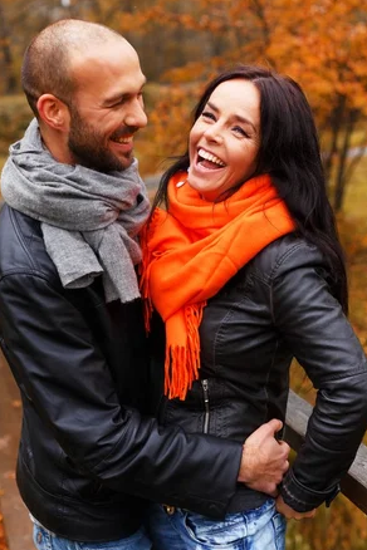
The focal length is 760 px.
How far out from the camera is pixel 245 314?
1.65 m

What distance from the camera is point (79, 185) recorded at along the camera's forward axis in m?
1.61

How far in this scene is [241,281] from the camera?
1.66m

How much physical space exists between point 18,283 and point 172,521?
722 mm

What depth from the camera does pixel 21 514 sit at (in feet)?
10.8

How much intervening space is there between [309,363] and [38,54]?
0.88 metres

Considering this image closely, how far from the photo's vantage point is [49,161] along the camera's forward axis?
65.5 inches

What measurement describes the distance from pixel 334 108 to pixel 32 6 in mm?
17809

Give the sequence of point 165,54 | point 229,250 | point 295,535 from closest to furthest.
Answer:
point 229,250, point 295,535, point 165,54

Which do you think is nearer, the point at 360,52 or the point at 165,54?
the point at 360,52

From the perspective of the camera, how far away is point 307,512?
1676 mm

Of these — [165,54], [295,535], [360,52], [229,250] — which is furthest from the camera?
[165,54]

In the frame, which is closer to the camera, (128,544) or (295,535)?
(128,544)

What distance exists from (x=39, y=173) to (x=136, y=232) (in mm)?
298

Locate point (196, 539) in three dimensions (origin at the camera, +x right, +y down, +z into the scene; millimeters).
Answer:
(30, 614, 1737)

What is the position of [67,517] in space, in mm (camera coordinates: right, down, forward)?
(-271, 566, 1751)

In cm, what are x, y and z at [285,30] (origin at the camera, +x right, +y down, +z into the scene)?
(91, -218, 683)

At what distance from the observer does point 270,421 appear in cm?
173

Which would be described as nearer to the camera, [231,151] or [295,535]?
[231,151]

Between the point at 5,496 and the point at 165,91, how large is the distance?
5.86 m

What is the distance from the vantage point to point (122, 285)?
5.43 ft

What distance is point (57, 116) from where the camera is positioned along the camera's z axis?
5.45 ft

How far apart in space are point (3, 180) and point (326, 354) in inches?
31.4
